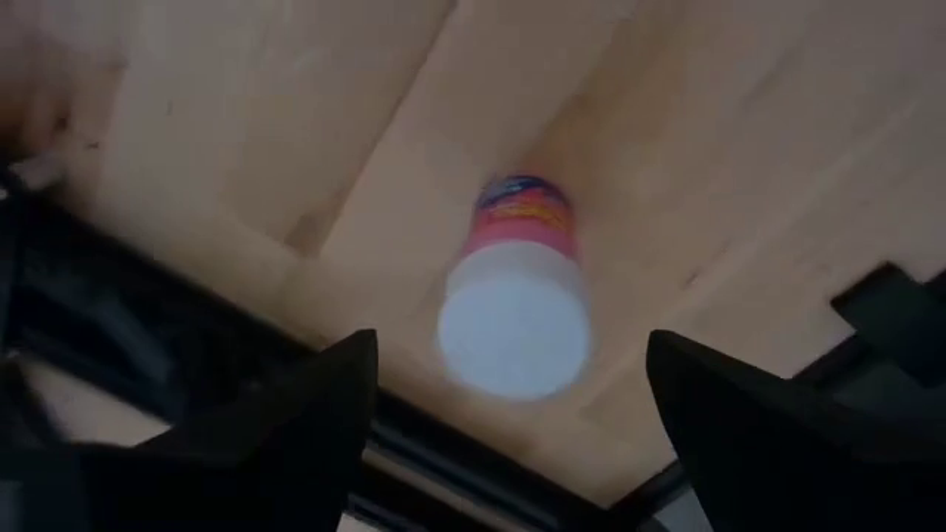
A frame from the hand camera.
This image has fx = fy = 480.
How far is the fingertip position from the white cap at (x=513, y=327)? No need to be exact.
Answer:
Something like 0.01m.
